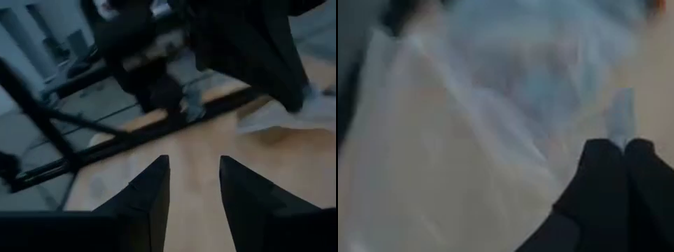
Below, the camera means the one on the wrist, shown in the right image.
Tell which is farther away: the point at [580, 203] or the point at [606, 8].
the point at [606, 8]
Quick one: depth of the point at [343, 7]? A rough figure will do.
144 cm
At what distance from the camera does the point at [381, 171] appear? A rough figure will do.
44 cm
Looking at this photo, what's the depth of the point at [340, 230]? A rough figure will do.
42 cm
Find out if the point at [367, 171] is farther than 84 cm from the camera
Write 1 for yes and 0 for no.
0
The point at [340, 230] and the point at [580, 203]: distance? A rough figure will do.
38 cm
